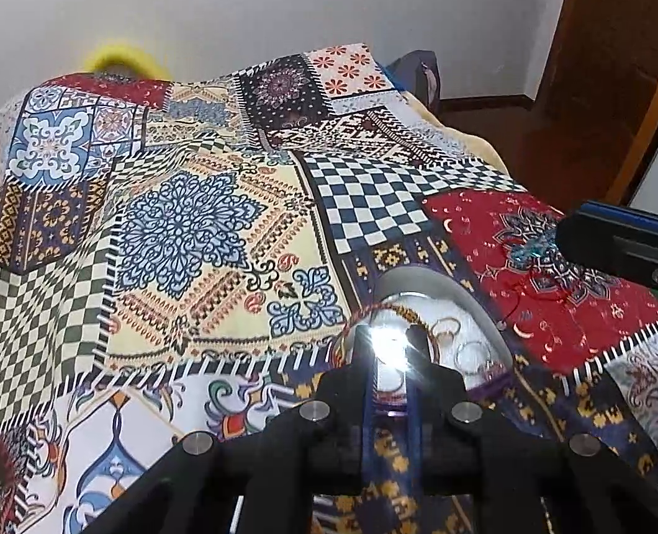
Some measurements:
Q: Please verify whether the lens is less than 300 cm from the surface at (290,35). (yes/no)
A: yes
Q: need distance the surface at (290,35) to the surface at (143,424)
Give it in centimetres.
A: 138.3 cm
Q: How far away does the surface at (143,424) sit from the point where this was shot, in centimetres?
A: 17.5 cm
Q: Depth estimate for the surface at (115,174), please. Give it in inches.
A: 16.0 in
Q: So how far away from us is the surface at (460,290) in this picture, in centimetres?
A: 22.2 cm
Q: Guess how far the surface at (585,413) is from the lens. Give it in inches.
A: 7.0 in
